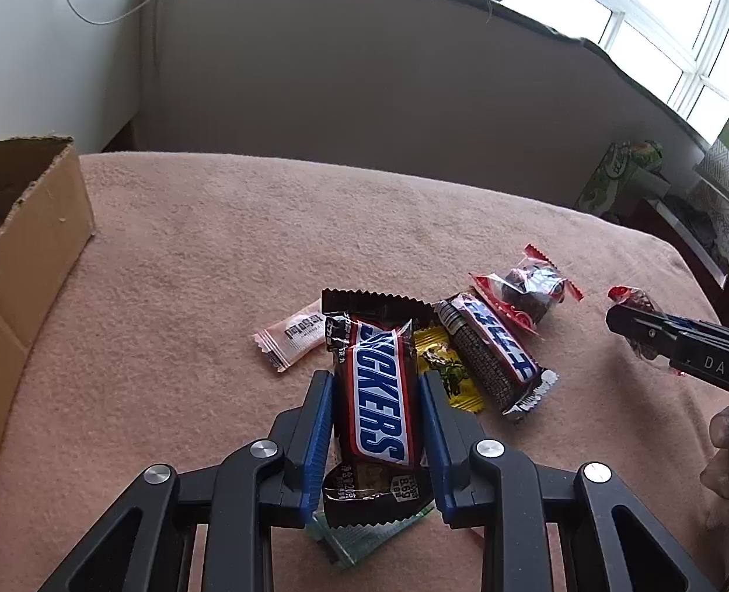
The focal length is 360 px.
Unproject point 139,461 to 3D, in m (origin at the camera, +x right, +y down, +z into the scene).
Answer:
(-0.091, 0.067, 0.113)

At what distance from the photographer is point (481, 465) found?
0.238ft

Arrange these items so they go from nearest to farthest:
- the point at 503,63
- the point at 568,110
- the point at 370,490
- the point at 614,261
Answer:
the point at 370,490 → the point at 614,261 → the point at 503,63 → the point at 568,110

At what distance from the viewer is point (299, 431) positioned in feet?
0.284

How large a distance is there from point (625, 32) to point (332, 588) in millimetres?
2053

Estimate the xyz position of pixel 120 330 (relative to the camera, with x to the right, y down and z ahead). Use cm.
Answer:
(-12.0, 1.7, 14.7)

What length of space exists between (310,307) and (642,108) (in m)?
0.998

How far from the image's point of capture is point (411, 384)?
0.366ft

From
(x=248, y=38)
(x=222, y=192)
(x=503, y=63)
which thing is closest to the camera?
(x=222, y=192)

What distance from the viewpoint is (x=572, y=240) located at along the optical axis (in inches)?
11.48

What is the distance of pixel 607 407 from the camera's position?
0.589 ft

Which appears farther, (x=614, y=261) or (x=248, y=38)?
(x=248, y=38)

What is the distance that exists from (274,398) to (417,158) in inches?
27.16

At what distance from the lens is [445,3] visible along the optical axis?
18.55 inches

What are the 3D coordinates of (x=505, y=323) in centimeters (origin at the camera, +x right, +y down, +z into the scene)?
(7.6, 1.5, 18.3)

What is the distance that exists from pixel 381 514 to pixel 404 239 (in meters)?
0.176

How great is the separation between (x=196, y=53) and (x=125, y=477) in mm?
679

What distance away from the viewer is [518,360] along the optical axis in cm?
16.7

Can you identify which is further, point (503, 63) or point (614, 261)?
point (503, 63)

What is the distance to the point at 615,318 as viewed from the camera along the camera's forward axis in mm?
192

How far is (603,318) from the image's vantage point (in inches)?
9.16

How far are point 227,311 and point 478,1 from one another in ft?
2.217

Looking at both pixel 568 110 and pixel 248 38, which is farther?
pixel 568 110
